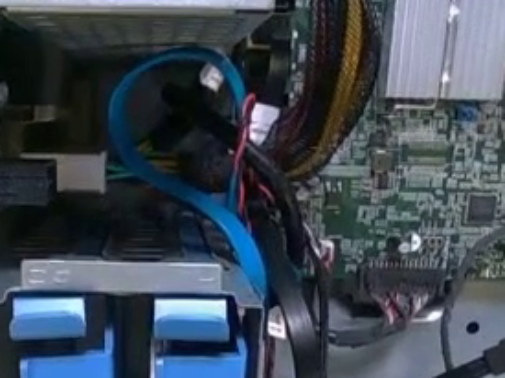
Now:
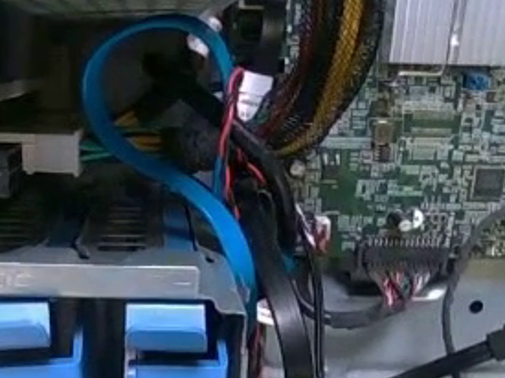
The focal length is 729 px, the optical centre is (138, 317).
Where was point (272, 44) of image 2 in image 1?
[279, 79]
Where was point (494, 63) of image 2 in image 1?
[483, 97]
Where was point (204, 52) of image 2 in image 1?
[216, 84]
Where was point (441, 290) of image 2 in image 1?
[439, 311]
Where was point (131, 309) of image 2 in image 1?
[159, 303]
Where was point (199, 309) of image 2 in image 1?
[221, 304]
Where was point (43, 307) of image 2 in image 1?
[79, 301]
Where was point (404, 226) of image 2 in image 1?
[403, 249]
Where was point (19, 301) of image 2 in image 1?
[57, 296]
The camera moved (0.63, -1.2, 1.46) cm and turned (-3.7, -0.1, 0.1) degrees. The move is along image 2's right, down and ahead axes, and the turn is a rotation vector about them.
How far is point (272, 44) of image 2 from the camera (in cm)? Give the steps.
Match in image 1: (279, 79)
Lens distortion: small
Without the rotation = (279, 79) rotated by (3.7, 0.1, -0.1) degrees = (283, 25)
Parallax in y = 25 - 44 = -19 px
Pixels from centre = 25 - 317 = -292 px
Depth = (focal length · move down - pixels from centre · move ahead) / parallax = (729 · (-1.2) - (-292) · 1.46) / (-19) = (-874.8 - (-426.32)) / (-19) = -448.48 / (-19) = 23.6 cm
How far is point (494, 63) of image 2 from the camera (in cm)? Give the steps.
Match in image 1: (483, 97)
Lens distortion: small
Without the rotation = (483, 97) rotated by (3.7, 0.1, -0.1) degrees = (492, 44)
Parallax in y = 44 - 63 = -19 px
Pixels from centre = 44 - 317 = -273 px
Depth = (focal length · move down - pixels from centre · move ahead) / parallax = (729 · (-1.2) - (-273) · 1.46) / (-19) = (-874.8 - (-398.58)) / (-19) = -476.22 / (-19) = 25.1 cm
